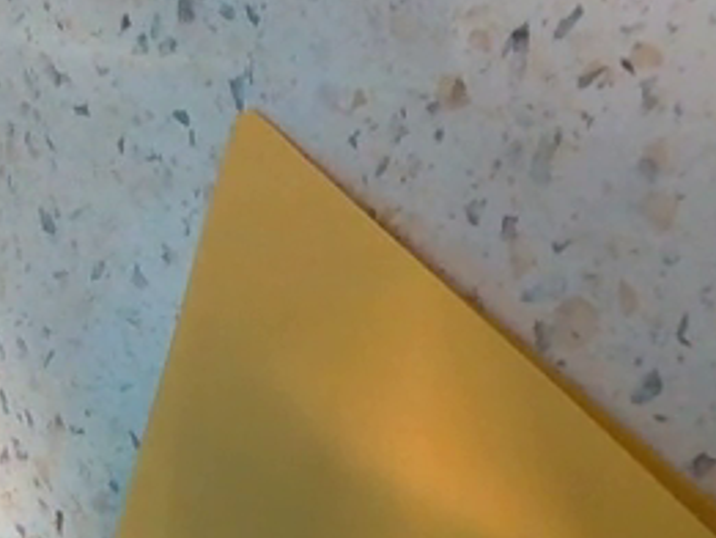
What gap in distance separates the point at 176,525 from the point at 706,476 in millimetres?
75

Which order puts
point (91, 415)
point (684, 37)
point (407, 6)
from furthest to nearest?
1. point (91, 415)
2. point (407, 6)
3. point (684, 37)

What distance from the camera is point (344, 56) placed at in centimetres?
11.1

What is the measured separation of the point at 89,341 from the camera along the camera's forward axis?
0.494ft

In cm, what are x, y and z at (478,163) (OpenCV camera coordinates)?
(1.1, -1.0, 10.0)

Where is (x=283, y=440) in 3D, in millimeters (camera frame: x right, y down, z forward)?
(-8, 19, 121)

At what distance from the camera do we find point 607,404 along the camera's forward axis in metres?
0.091

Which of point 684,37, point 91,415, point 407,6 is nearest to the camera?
point 684,37

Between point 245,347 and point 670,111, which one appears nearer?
point 670,111

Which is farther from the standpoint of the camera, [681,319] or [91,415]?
[91,415]

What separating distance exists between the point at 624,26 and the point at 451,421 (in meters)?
0.040

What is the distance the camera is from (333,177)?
0.374 feet

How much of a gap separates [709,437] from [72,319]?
0.313 feet

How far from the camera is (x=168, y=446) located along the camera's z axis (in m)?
0.137

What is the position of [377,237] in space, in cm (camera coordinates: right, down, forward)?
(0.2, -0.3, 10.9)

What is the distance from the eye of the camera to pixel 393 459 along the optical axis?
0.109 m

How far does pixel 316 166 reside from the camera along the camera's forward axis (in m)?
0.115

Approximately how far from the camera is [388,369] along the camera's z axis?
10.8 cm

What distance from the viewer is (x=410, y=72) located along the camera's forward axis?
0.105m

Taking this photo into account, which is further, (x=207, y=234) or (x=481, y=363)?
(x=207, y=234)

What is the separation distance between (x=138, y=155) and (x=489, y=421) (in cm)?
6.1

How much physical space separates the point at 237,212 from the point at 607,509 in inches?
2.16
